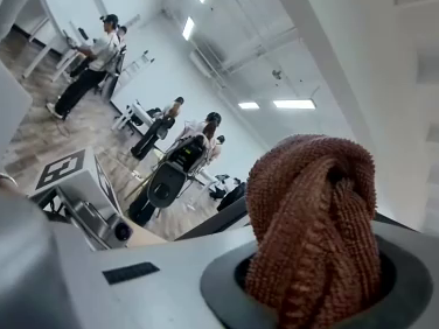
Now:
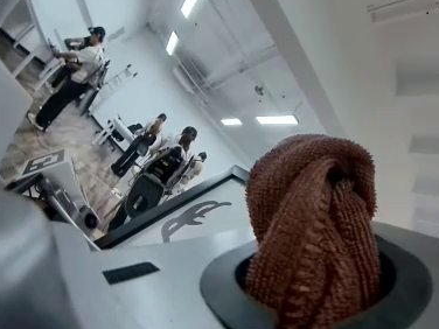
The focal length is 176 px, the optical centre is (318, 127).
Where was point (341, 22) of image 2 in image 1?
[363, 5]
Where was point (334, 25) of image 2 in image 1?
[356, 8]
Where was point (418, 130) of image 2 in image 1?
[437, 119]
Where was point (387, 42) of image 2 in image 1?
[409, 27]
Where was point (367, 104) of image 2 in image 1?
[387, 91]
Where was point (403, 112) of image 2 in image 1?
[423, 100]
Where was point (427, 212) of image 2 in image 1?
out of view
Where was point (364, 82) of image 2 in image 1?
[386, 68]
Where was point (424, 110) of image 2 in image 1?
out of view
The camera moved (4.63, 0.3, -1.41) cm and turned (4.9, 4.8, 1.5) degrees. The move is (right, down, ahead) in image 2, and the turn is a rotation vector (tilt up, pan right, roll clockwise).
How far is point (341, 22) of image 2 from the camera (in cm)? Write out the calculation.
In image 1: (363, 5)
Lens distortion: too large to triangulate
Depth ≈ 167.9 cm
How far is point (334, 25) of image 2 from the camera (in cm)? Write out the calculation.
In image 1: (356, 8)
Lens distortion: too large to triangulate
Depth ≈ 157.1 cm
